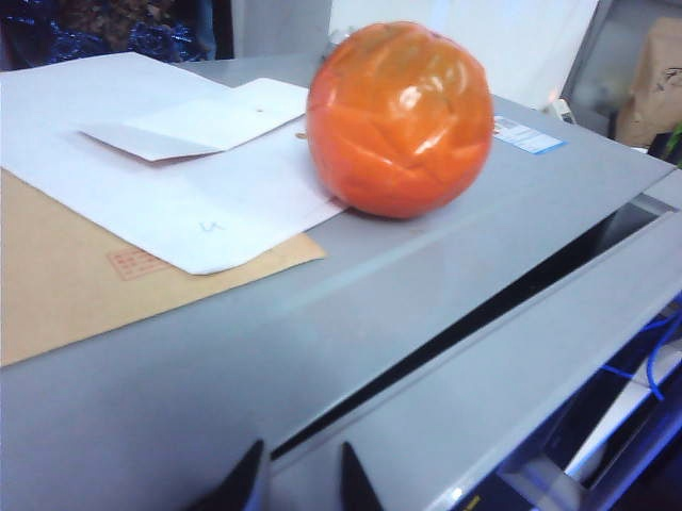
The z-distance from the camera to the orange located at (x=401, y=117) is 16.5 cm.
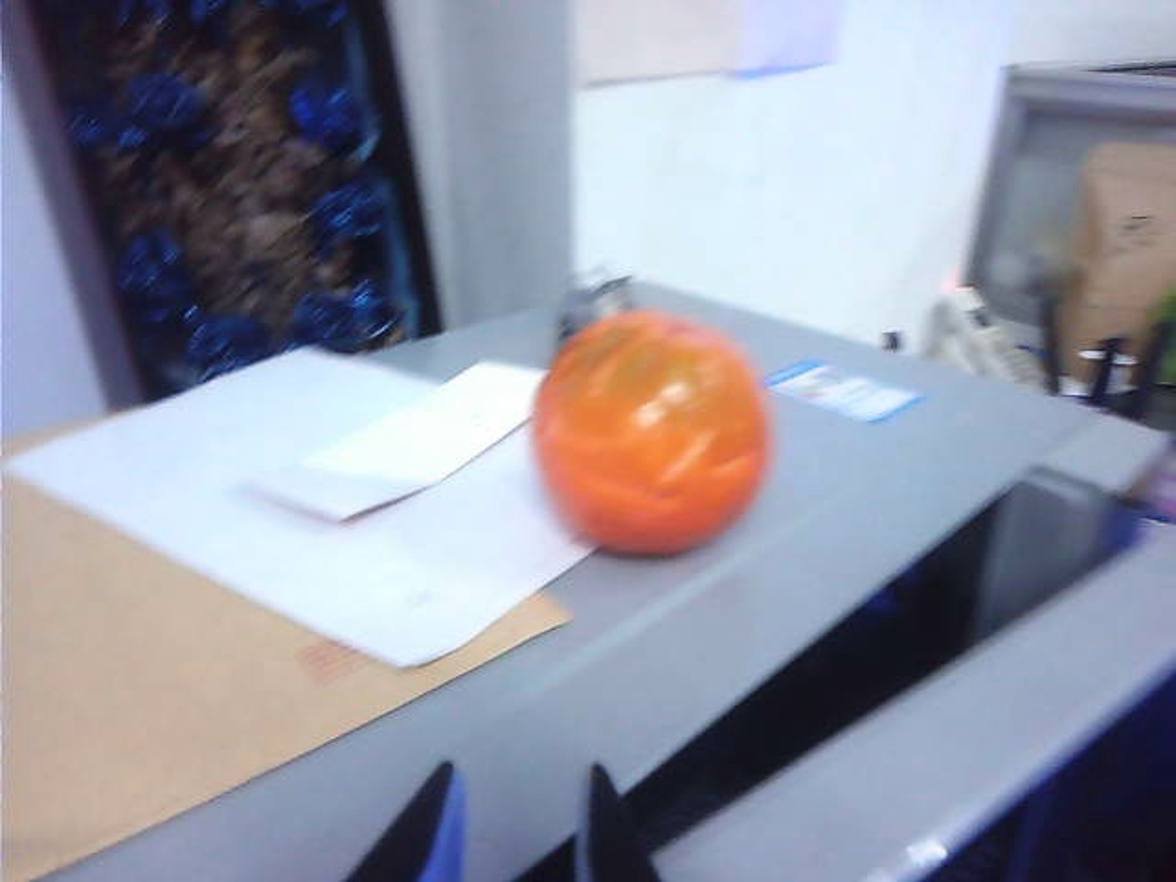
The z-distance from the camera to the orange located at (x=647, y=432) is 23.0 cm.
